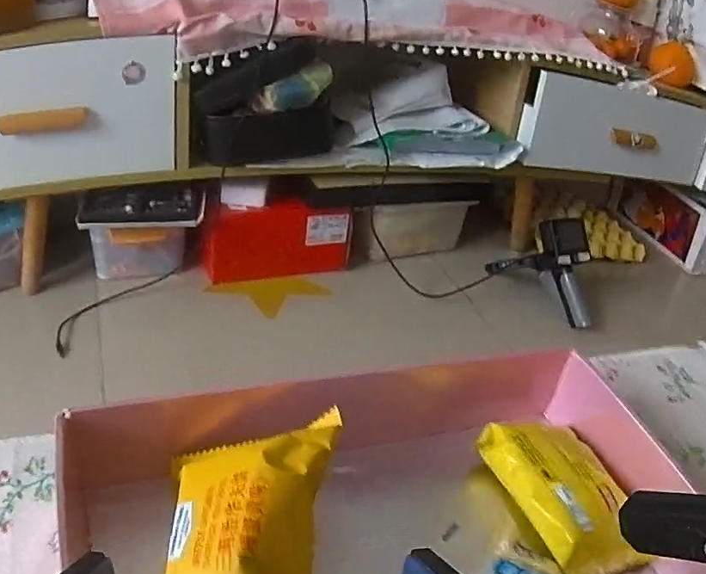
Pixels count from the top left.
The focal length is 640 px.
Who's closer to the camera, the yellow packet at (x=556, y=501) or the point at (x=453, y=24)?

yellow packet at (x=556, y=501)

The pink box at (x=312, y=392) and the point at (x=677, y=3): how much farther off is the second one, in centimeters? Roughly is fine.

91

